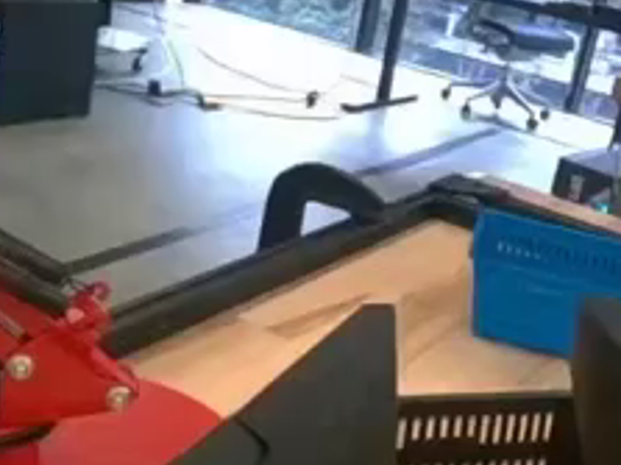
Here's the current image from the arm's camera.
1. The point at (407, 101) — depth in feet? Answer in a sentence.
The distance from the camera to the point at (407, 101) is 16.1 ft.
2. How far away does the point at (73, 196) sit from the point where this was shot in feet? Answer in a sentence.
The point at (73, 196) lies at roughly 10.0 ft from the camera.
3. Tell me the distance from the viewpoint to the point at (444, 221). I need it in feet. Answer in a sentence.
The point at (444, 221) lies at roughly 2.6 ft from the camera.
